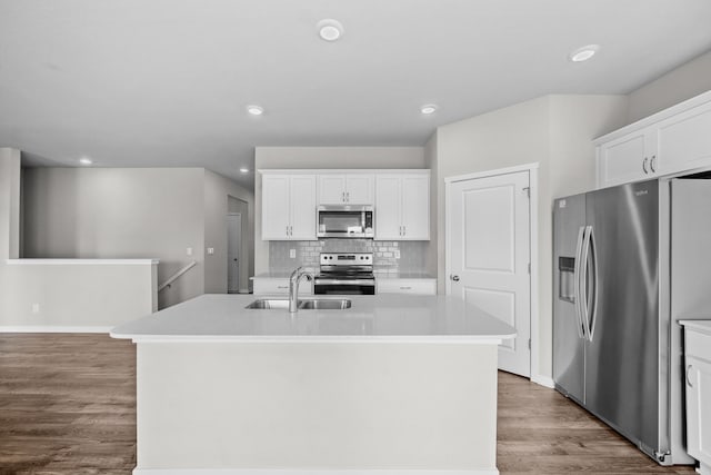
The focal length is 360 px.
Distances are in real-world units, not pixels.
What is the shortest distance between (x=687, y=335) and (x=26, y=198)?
845cm

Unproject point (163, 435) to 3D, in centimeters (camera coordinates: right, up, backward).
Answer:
(-98, -101, -183)

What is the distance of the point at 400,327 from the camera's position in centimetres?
177

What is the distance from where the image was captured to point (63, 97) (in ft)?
10.4

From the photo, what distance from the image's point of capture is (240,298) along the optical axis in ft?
8.27

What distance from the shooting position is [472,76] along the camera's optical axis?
2.81m

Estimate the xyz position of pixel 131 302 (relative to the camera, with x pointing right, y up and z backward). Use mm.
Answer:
(-3148, -906, -5043)

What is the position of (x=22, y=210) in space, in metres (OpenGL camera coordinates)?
(-5.51, 0.44, -5.94)

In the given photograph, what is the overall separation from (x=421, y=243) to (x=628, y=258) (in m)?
2.60

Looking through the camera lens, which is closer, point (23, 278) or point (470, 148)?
point (470, 148)

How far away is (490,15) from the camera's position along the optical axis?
203cm

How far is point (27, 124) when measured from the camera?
3877 mm

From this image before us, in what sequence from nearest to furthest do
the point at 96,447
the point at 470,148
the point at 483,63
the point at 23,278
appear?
1. the point at 96,447
2. the point at 483,63
3. the point at 470,148
4. the point at 23,278

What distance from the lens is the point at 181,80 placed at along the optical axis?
285cm

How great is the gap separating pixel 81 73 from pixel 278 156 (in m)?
2.32

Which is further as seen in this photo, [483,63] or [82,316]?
[82,316]

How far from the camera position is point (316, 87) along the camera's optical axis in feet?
9.79

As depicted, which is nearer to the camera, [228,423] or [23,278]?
[228,423]

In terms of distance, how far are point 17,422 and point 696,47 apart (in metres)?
5.33

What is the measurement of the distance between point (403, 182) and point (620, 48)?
94.6 inches

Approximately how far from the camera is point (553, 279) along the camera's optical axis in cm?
316

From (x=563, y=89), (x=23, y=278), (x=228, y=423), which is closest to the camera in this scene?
(x=228, y=423)

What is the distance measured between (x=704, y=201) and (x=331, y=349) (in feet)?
7.42
